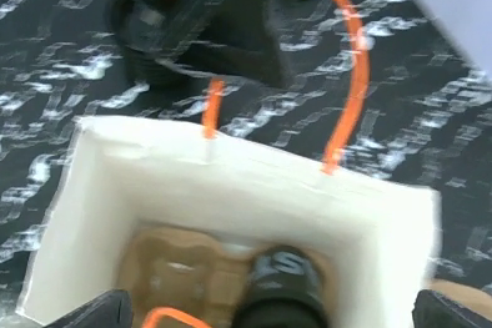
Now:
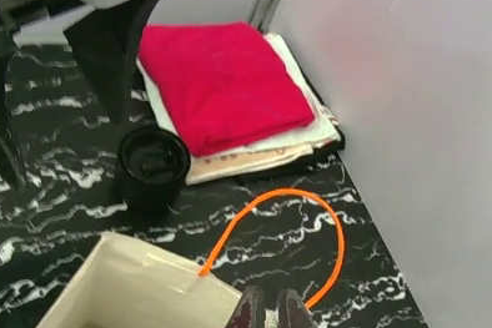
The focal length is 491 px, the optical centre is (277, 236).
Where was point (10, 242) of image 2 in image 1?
[41, 160]
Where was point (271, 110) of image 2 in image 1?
out of view
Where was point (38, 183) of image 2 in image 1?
[47, 90]
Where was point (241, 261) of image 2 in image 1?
[289, 110]
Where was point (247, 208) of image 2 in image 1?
hidden
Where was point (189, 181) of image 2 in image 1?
hidden
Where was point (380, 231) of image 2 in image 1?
[447, 26]
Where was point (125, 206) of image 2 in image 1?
[145, 86]
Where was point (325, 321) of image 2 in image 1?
[397, 150]
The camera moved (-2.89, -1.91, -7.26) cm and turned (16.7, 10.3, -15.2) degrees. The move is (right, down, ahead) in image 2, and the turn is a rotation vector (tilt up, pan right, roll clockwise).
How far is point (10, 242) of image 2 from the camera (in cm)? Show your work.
In image 1: (41, 160)
Lens distortion: small
Corrected for the turn = (41, 160) rotated by (-16.7, -10.3, 15.2) degrees = (-59, 225)
Shift in x = -59 - 10 = -69 px
Pixels from centre = -59 - 277 = -336 px
Depth = (focal length · move right - pixels from centre · move ahead) / shift = (491 · (-2.89) - (-336) · (-7.26)) / (-69) = (-1418.99 - 2439.36) / (-69) = -3858.35 / (-69) = 55.9 cm
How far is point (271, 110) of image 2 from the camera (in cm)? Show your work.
In image 1: out of view, so can't triangulate
Depth ≈ 74.9 cm
